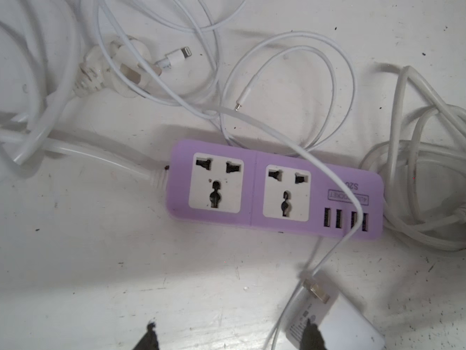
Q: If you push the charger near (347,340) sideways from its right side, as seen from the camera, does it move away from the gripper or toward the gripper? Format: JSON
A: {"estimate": "toward the gripper"}
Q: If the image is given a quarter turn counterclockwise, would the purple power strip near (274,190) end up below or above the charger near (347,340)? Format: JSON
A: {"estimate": "below"}
